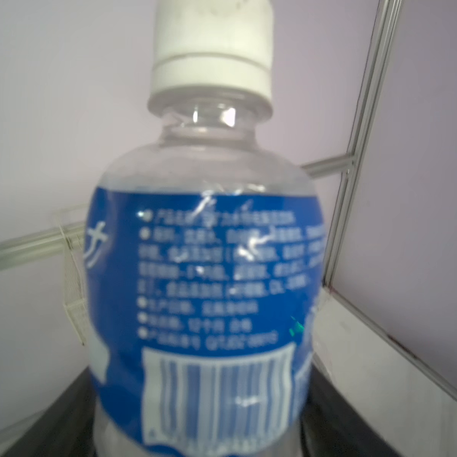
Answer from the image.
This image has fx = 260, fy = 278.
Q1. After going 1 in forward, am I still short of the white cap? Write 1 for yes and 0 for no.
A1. 0

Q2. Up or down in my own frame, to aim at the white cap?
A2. Camera frame says up.

